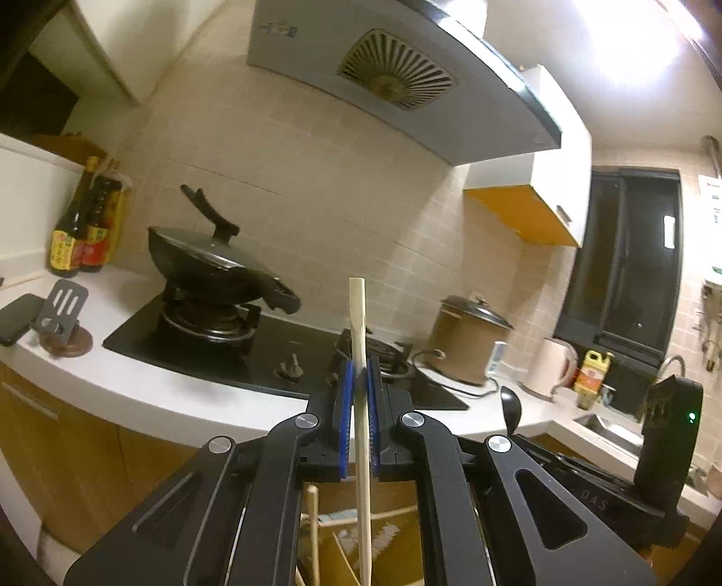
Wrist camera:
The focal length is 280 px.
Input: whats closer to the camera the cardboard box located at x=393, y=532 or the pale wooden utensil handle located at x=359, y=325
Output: The pale wooden utensil handle
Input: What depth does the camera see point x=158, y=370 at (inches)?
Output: Approx. 11.8 in
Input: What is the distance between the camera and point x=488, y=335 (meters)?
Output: Approx. 0.791 m
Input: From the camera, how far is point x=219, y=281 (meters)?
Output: Approx. 0.422 m
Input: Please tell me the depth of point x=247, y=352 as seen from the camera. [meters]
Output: Approx. 0.484 m
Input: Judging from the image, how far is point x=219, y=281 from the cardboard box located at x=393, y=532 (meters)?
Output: Approx. 0.432 m
